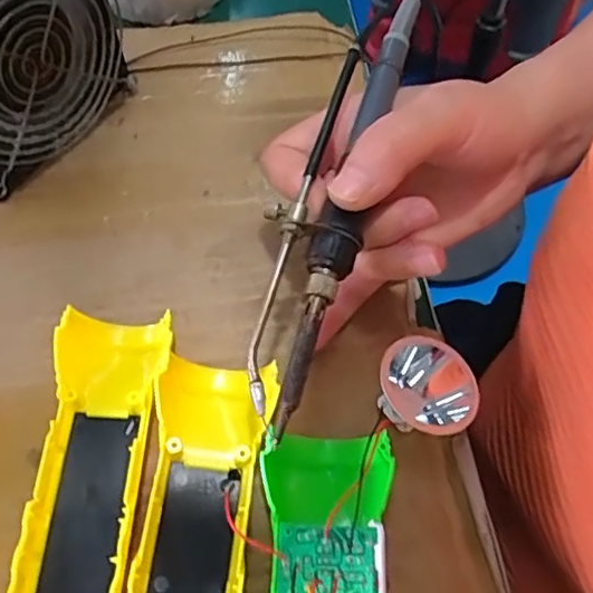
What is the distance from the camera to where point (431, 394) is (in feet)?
0.914

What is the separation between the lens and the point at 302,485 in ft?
0.888

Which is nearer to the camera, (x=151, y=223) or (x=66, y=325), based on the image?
(x=66, y=325)

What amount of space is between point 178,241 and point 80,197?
0.067 meters

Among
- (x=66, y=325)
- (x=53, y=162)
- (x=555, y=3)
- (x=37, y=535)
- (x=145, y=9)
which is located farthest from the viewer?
(x=555, y=3)

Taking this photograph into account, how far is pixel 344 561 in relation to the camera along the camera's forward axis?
9.31 inches

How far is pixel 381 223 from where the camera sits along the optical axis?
0.261 m

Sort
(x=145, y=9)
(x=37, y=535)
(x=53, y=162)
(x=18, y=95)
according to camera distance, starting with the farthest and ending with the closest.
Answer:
(x=145, y=9), (x=53, y=162), (x=18, y=95), (x=37, y=535)

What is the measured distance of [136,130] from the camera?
378mm

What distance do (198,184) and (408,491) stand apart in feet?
0.659

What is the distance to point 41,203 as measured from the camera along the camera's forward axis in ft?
1.153

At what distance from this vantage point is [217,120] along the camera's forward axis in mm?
387

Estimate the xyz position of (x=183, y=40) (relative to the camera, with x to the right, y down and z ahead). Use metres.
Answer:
(-0.075, -0.171, 0.415)

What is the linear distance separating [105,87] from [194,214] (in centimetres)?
9.8

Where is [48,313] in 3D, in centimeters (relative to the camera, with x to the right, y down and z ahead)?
(-12.6, 0.8, 31.5)

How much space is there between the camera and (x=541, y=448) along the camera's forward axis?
11.29 inches

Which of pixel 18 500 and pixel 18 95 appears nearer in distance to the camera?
pixel 18 500

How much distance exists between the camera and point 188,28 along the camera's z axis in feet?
1.371

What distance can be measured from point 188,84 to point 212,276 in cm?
14.9

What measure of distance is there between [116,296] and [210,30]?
0.210 m

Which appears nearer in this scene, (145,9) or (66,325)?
(66,325)

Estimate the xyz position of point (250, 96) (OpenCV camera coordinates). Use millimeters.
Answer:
(-29, -127, 398)

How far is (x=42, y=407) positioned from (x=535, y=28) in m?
1.186
